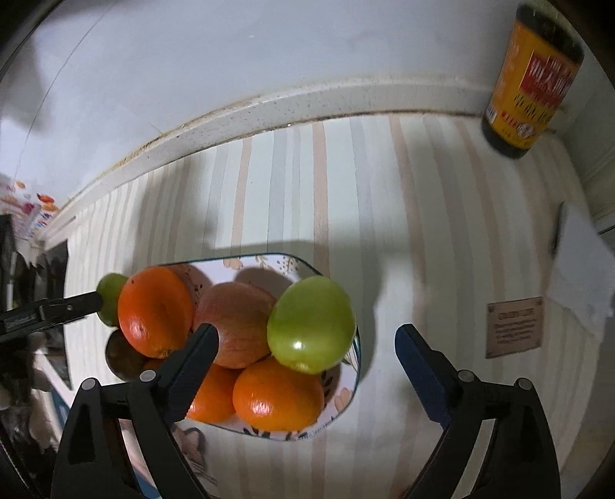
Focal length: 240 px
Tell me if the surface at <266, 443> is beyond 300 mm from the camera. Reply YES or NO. NO.
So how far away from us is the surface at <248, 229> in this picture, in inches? 8.7 in.
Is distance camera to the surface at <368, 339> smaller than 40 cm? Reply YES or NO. YES.
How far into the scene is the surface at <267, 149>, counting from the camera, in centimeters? 23.5 cm.
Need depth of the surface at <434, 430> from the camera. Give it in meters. 0.144 m.
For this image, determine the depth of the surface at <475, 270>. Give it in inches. 6.4 in.
